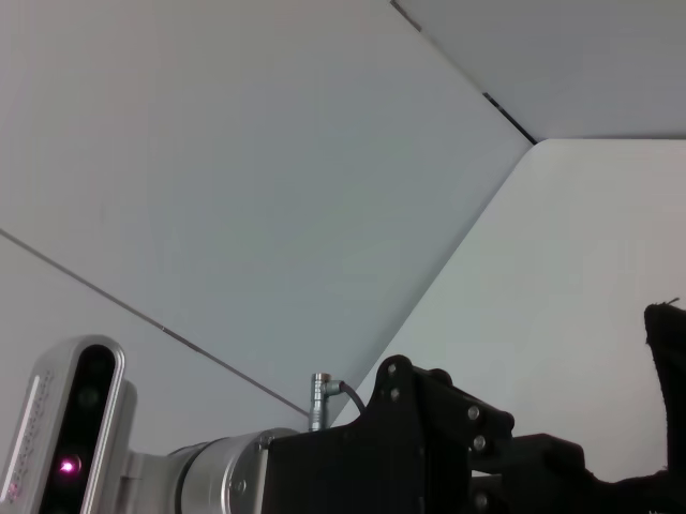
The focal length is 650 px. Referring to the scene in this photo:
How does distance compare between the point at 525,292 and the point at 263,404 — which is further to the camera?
the point at 263,404

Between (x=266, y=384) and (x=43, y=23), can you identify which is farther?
(x=266, y=384)

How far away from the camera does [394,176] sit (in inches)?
27.88

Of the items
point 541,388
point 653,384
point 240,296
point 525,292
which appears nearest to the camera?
point 653,384

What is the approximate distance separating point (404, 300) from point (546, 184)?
0.651 ft

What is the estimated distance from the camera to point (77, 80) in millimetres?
582

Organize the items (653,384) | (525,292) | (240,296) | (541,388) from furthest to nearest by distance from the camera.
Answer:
(240,296) → (525,292) → (541,388) → (653,384)

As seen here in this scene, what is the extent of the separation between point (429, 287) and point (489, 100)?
22.1cm

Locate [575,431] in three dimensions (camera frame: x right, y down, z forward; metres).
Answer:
(0.158, 0.121, 0.460)

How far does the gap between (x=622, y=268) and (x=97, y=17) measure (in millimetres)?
495

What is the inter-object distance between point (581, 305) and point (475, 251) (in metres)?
0.187

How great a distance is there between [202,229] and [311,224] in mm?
113

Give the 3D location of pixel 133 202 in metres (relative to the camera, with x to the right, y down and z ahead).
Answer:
(-0.205, -0.053, 0.618)

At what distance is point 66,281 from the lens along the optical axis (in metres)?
0.609

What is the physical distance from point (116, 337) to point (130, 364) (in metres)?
0.031

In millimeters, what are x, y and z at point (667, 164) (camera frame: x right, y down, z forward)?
(267, -80, 552)

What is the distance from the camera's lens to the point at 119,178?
23.99 inches

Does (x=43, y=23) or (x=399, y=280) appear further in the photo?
(x=399, y=280)

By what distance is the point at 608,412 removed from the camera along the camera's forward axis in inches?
17.62

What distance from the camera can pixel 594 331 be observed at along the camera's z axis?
0.502 m

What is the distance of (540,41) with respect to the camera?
0.570 metres

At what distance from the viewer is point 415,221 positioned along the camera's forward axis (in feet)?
2.382

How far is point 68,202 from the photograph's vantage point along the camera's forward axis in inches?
23.51
